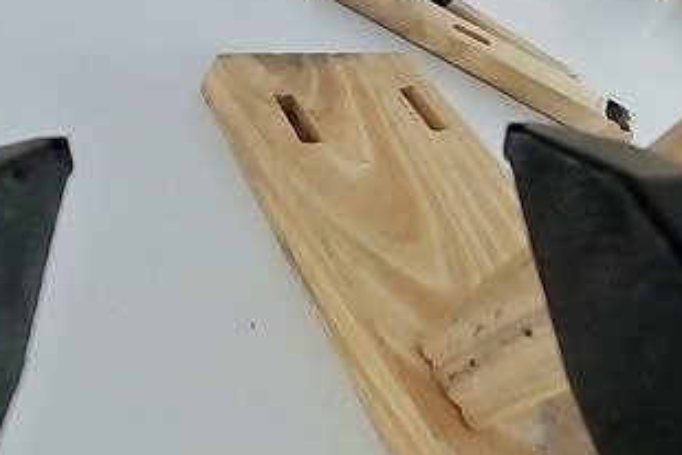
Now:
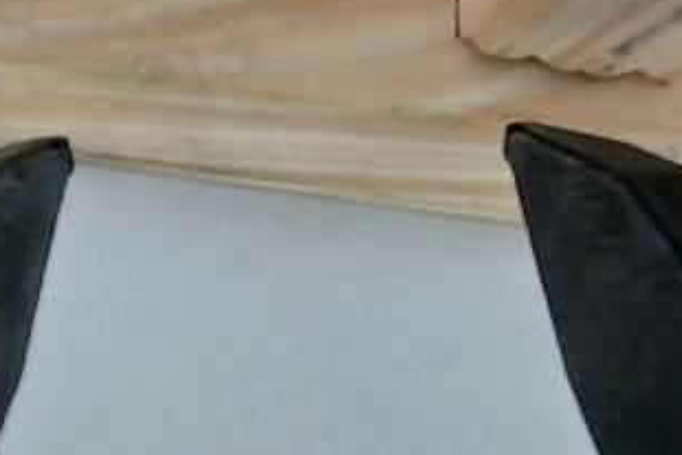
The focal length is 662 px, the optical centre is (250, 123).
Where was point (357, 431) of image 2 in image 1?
out of view
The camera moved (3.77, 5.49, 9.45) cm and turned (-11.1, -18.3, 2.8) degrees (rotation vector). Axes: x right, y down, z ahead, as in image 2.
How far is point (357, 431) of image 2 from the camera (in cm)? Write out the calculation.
Same point in image 1: out of view, so can't triangulate
Depth: about 11.9 cm
